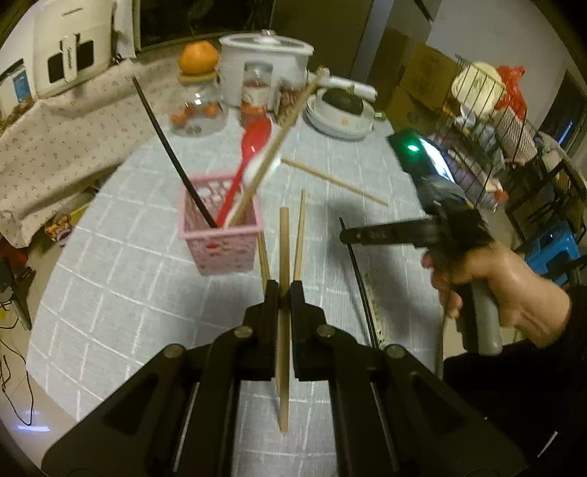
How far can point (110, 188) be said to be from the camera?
30.6 centimetres

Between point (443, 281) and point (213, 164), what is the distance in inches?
14.92

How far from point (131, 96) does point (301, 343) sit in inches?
26.70

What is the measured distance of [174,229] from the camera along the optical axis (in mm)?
290

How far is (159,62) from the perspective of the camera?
40.4 cm

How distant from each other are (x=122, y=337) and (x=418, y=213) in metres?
0.534

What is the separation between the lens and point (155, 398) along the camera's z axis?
0.041 m

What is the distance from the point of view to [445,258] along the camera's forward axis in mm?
150

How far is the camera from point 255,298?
26.2cm

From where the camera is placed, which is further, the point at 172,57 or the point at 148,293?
the point at 172,57

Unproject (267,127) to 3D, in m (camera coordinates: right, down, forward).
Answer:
(-0.016, -0.104, 0.209)

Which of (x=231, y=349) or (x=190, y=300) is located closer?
(x=231, y=349)

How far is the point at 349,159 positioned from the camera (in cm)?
45.1

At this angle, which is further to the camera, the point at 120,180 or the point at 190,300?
the point at 120,180

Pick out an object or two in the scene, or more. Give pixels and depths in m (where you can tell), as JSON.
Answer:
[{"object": "pink perforated plastic basket", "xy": [220, 235], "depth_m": 0.190}, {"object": "boxy white countertop appliance", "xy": [69, 48]}, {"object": "orange fruit", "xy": [198, 56], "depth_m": 0.297}]

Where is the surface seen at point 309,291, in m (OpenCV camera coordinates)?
(0.033, 0.076, 0.277)

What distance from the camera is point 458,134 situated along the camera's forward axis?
0.440 metres

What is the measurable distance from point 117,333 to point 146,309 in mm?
53
